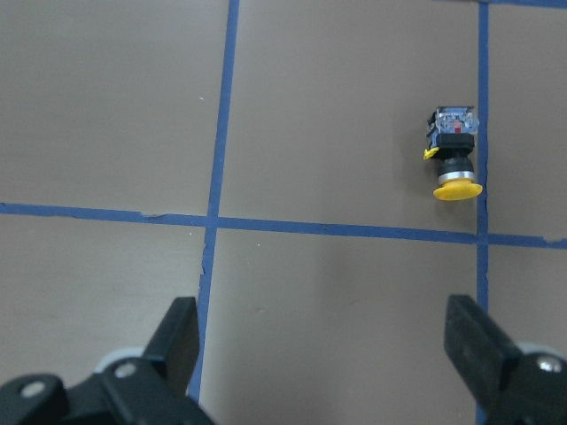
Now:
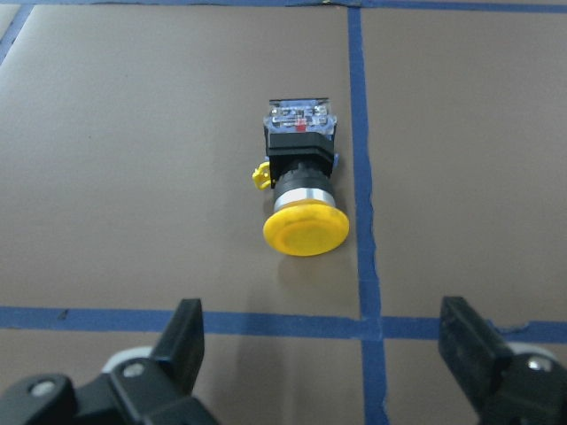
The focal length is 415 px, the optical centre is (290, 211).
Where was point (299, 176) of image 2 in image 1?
[457, 162]
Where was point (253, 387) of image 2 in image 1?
[424, 265]
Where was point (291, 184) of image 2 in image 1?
[452, 167]
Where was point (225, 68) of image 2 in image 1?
[393, 59]
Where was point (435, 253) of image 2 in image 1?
[519, 200]
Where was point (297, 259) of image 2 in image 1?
[444, 201]
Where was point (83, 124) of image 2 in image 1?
[307, 104]
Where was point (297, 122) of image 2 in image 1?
[455, 125]
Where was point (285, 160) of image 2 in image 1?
[447, 150]
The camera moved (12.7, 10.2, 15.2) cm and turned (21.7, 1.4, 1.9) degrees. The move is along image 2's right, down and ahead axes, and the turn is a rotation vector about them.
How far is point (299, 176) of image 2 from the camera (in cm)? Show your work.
Match in image 1: (457, 162)
Lens distortion: small
With the camera's turn undone = (457, 162) rotated by (-21.7, -1.4, -1.9) degrees = (450, 316)
Parallax in x = 450 - 299 = 151 px
Pixels from centre = 450 - 290 = 160 px
Depth = (focal length * move right - pixels from centre * move ahead) / parallax = (415 * 12.7 - 160 * 15.2) / 151 = (5270.5 - 2432) / 151 = 2838.5 / 151 = 18.8 cm
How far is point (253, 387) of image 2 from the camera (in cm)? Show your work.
Match in image 1: (424, 265)
Lens distortion: small
With the camera's turn undone = (424, 265) rotated by (-21.7, -1.4, -1.9) degrees = (434, 436)
Parallax in x = 434 - 253 = 181 px
Pixels from centre = 434 - 290 = 144 px
Depth = (focal length * move right - pixels from centre * move ahead) / parallax = (415 * 12.7 - 144 * 15.2) / 181 = (5270.5 - 2188.8) / 181 = 3081.7 / 181 = 17.0 cm
